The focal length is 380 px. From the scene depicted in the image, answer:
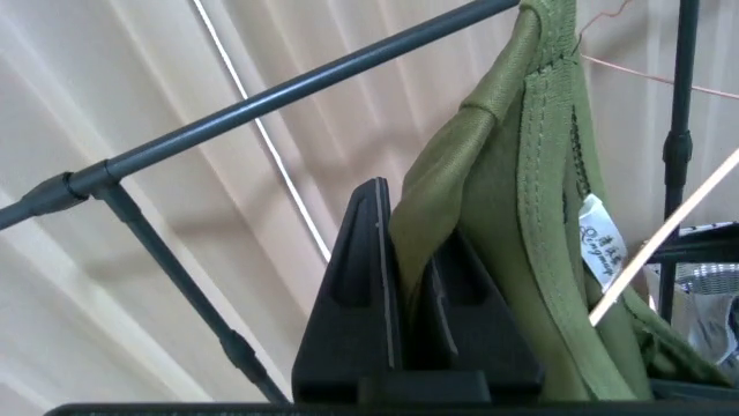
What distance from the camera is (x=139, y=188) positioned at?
1.919 feet

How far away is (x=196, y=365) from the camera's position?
799mm

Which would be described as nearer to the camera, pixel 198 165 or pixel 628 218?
pixel 198 165

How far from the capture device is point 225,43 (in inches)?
21.89

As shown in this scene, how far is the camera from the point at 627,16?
70.1 centimetres

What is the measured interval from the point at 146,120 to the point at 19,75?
6.07 inches

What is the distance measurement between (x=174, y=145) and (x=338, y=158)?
362mm

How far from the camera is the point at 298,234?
711mm

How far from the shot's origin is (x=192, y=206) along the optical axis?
647 millimetres

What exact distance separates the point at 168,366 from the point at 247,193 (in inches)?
16.52

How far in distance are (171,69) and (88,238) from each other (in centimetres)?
31.2

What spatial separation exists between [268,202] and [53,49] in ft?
1.190

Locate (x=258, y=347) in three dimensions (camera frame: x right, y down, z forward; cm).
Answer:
(-23.1, 29.5, 79.7)

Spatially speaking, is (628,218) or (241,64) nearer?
(241,64)

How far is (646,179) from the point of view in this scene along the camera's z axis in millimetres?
892

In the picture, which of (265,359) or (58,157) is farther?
(265,359)

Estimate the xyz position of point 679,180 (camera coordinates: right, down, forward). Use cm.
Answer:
(48.1, -4.1, 57.8)

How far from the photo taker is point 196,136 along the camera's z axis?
369 mm

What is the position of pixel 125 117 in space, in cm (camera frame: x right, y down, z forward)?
(-36.0, -13.5, 55.9)

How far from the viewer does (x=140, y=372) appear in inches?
30.61

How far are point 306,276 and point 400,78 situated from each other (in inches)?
16.83
